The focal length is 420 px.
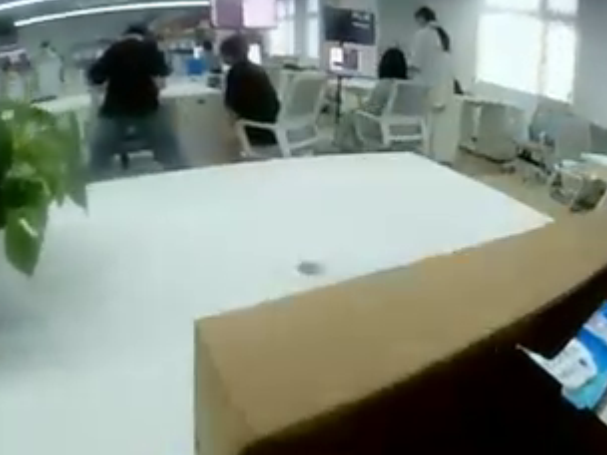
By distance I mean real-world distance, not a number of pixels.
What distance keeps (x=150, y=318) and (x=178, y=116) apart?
2.730 m

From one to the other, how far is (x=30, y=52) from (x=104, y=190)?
517.4 cm

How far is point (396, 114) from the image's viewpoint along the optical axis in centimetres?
330.2

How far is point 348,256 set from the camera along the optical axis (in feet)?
2.207

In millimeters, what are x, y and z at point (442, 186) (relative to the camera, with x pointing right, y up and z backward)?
(365, 112, -1066)

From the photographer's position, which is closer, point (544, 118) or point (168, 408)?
point (168, 408)

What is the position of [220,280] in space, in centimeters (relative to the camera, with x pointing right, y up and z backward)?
(-11.7, -7.4, -58.6)

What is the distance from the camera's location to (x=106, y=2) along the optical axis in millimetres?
4632

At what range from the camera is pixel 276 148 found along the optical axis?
2.824m

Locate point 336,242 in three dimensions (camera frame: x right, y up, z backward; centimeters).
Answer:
(5.6, -2.5, -71.8)

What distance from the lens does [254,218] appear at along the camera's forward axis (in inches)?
31.23

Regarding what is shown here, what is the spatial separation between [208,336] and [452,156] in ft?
14.660

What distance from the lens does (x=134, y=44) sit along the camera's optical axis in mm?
2402

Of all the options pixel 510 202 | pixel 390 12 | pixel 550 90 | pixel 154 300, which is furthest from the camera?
pixel 390 12

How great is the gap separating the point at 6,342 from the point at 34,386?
0.103m

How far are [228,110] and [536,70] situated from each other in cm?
378.4

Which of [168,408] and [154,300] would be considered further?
[154,300]

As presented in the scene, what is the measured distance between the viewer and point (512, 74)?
14.880 ft

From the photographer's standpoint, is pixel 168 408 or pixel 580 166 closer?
pixel 168 408

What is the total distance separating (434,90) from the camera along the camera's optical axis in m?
3.514

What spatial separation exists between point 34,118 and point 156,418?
41.5 centimetres

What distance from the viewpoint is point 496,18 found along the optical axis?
4.532 meters

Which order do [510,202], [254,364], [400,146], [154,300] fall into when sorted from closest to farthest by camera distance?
[254,364]
[154,300]
[510,202]
[400,146]
